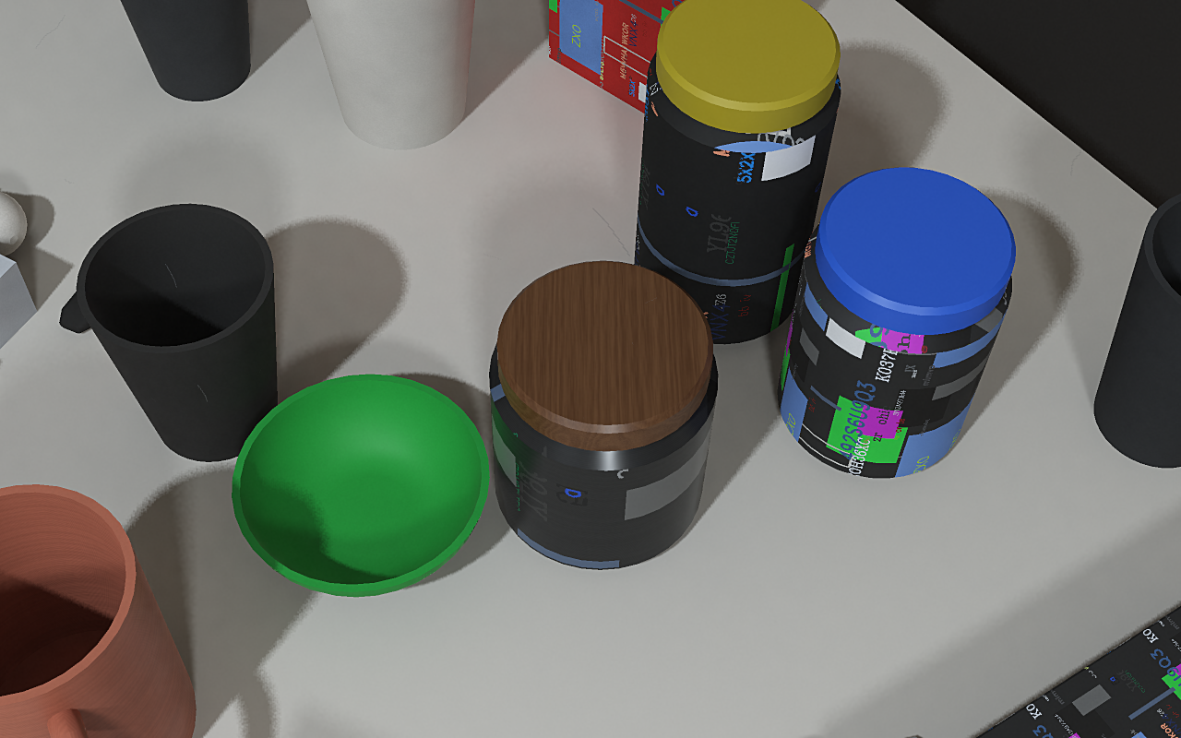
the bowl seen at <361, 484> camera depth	61 cm.
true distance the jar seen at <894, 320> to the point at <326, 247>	27 cm.
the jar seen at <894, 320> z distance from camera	54 cm.
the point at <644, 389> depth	53 cm.
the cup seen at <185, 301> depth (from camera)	61 cm.
